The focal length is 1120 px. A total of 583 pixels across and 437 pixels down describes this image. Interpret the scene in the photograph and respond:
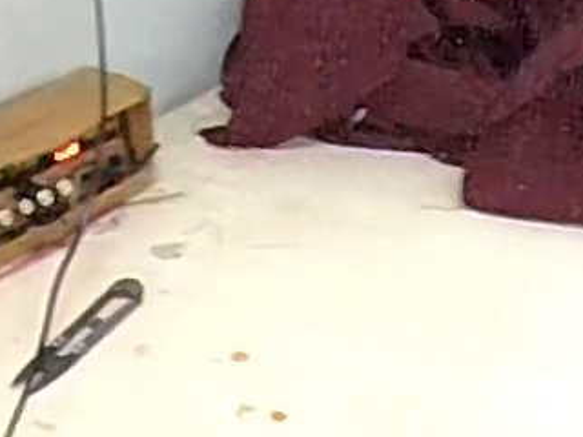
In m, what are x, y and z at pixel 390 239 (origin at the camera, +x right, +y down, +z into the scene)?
(0.064, 0.015, 0.767)

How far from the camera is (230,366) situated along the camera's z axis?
638mm

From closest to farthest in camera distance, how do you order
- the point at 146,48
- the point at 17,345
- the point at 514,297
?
1. the point at 17,345
2. the point at 514,297
3. the point at 146,48

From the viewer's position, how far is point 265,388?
2.042 feet

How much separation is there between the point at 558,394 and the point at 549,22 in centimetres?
35.1

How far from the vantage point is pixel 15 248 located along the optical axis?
2.374 ft

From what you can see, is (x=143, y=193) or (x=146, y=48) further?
(x=146, y=48)

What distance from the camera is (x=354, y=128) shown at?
0.868 meters

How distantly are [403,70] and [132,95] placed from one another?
0.693 feet

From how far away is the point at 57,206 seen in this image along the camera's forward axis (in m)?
0.754

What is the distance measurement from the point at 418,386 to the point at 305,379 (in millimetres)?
61

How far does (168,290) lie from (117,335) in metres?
0.054

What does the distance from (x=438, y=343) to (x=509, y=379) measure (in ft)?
0.160

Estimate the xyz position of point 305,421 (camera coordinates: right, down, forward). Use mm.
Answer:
(7, 108, 600)

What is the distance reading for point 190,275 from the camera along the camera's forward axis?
2.360 feet

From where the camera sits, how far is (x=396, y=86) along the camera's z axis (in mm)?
870

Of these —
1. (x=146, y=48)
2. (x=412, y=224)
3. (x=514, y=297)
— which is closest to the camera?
(x=514, y=297)

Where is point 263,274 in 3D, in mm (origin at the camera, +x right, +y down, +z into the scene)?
(-18, 36, 728)

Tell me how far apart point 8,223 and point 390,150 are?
0.293 metres

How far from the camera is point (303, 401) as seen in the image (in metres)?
0.613

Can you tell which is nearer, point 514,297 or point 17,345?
point 17,345

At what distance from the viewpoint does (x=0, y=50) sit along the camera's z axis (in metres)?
0.775
